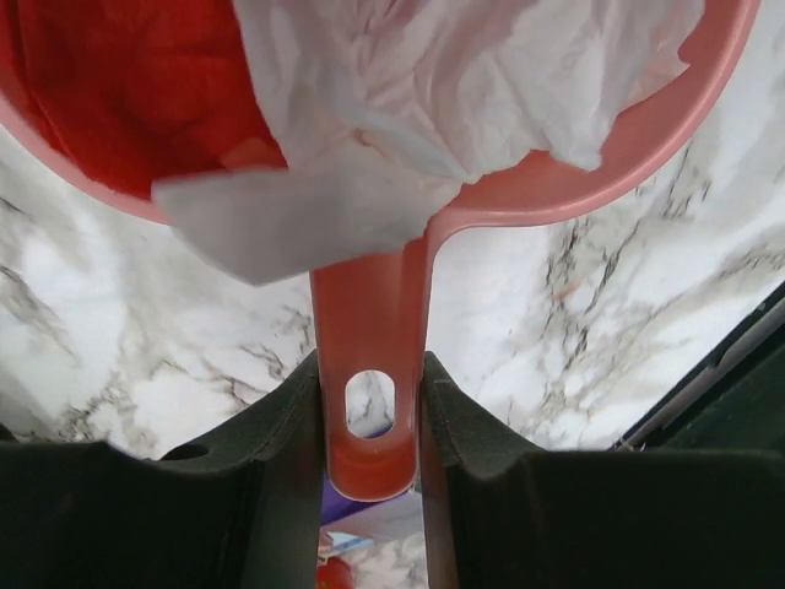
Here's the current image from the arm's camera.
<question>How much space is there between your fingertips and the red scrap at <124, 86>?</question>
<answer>About 95 millimetres.</answer>
